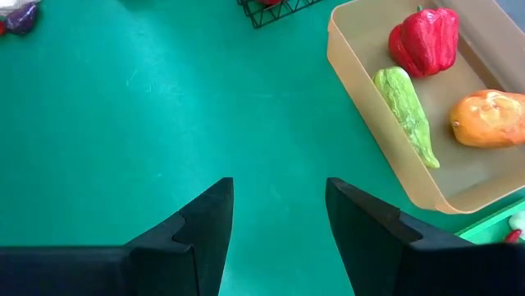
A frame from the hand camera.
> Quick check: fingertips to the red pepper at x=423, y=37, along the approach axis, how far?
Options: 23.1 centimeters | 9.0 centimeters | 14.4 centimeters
23.1 centimeters
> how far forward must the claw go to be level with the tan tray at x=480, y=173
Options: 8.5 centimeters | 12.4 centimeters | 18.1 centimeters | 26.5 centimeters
18.1 centimeters
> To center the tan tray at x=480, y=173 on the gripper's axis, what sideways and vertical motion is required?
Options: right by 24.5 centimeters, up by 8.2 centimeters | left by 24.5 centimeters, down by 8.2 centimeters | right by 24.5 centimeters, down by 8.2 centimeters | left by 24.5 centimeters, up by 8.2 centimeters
right by 24.5 centimeters, down by 8.2 centimeters
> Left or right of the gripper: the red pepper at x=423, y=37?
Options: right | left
right
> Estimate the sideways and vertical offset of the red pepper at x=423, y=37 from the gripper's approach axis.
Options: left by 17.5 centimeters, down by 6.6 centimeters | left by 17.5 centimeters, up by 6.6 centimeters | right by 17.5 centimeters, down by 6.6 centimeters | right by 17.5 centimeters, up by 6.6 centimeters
right by 17.5 centimeters, up by 6.6 centimeters
